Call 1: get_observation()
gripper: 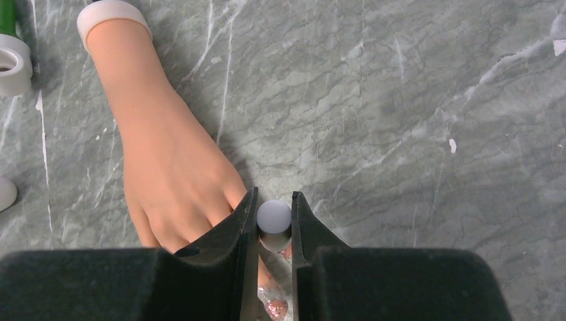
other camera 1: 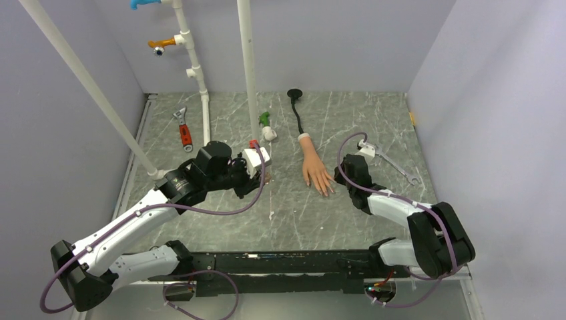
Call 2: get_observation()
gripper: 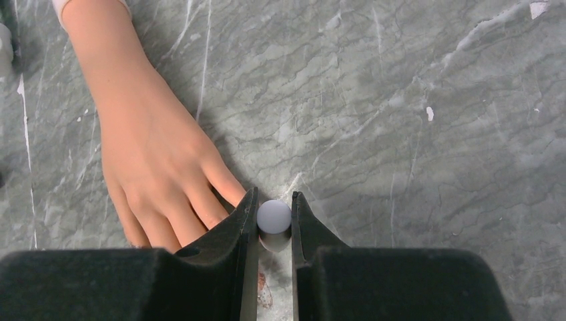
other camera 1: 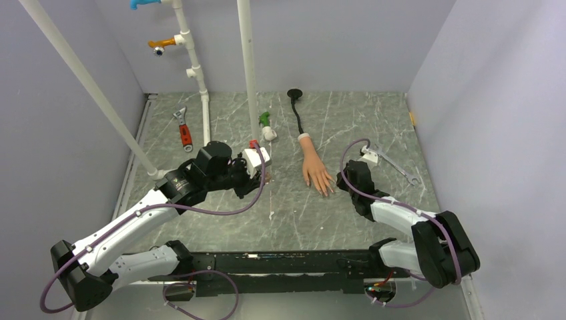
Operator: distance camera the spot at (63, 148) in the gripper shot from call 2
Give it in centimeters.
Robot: 25.8
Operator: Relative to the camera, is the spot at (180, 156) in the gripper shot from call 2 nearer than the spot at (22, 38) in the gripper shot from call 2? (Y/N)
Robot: Y
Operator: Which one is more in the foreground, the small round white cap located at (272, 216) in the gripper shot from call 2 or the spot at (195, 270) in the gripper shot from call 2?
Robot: spot at (195, 270) in the gripper shot from call 2
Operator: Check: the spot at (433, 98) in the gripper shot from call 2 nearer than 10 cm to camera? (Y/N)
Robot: N
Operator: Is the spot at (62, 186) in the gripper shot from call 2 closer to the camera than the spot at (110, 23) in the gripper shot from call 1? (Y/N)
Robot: N
